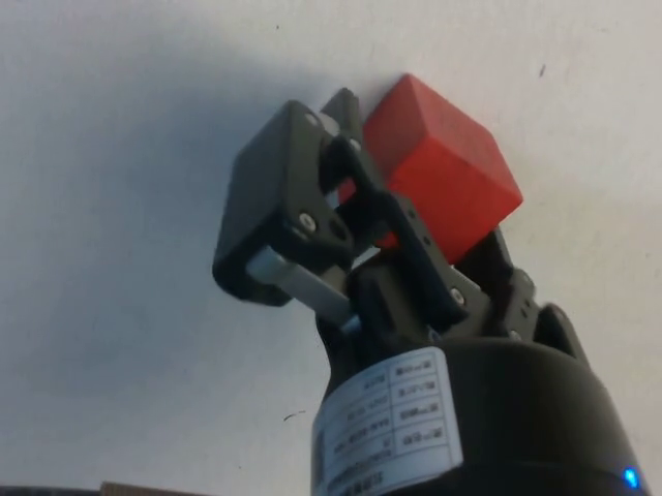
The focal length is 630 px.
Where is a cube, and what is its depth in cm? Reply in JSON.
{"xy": [440, 169], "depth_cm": 22.2}
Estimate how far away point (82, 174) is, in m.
0.277
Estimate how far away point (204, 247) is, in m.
0.306
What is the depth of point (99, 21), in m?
0.235
